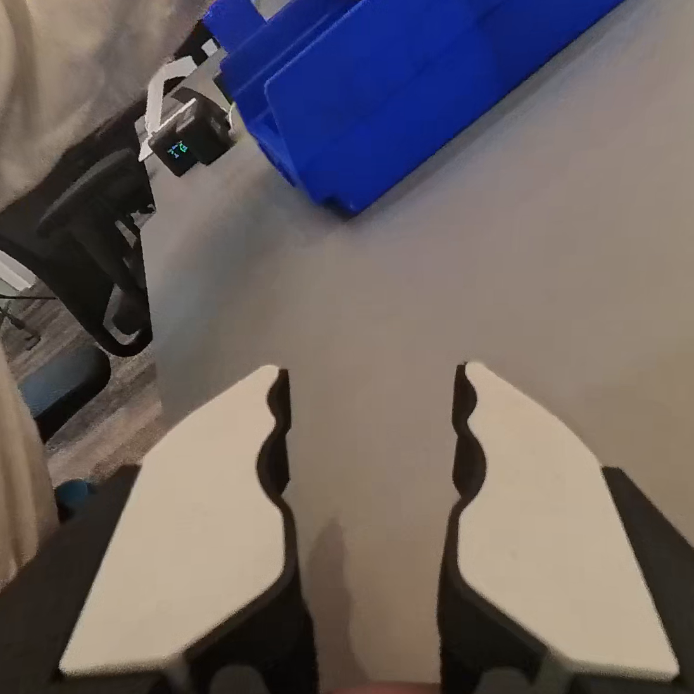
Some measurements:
Prompt: Is the office chair at (98, 247) nearer the camera than the lit screen at (178, 151), or is it the reverse? Reply in plain English.
Response: Of the office chair at (98, 247) and the lit screen at (178, 151), the lower depth value goes to the lit screen.

Prompt: Which is farther away in this picture, the grey table at (690, 261) or the bin at (458, 64)? Reply in plain English.
Response: When the grey table at (690, 261) and the bin at (458, 64) are compared by camera distance, the farther is the bin.

Prompt: Please report the distance between the lens and pixel (193, 311). No need to be exact. Reply in plain English.
Response: In this image, the depth of pixel (193, 311) is roughly 0.44 m.

Prompt: Work out how far pixel (447, 22) is from the camera's viewpoint. No need to be exact. Reply in plain English.
Response: The depth of pixel (447, 22) is 0.33 m.

Prompt: How far do you reckon the grey table at (690, 261) is from the office chair at (98, 247)? No need to be exact. Reply in plain English.
Response: The segment joining the grey table at (690, 261) and the office chair at (98, 247) has a length of 1.08 m.

Prompt: how far between the bin at (458, 64) and the lit screen at (178, 151)
No need to be exact. Reply in plain English.
Response: The lit screen at (178, 151) lies at a distance from the bin at (458, 64) of about 0.61 m.

